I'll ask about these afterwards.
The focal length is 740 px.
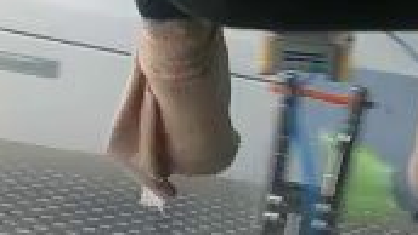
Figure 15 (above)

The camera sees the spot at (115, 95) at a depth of 45 inches.
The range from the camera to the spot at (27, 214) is 21 inches.
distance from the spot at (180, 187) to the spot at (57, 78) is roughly 21 inches
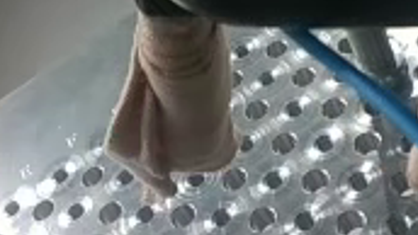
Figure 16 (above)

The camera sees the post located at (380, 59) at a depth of 9 inches.
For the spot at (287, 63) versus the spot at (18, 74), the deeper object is the spot at (18, 74).
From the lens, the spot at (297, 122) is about 10 inches away.
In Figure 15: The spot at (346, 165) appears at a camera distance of 11 inches.
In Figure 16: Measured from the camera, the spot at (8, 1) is 68 inches away.
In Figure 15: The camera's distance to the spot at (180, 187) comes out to 26 inches.
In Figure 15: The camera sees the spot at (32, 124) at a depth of 45 inches.
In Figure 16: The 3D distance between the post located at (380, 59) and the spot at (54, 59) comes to 53 inches.
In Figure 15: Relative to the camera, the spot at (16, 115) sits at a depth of 45 inches.
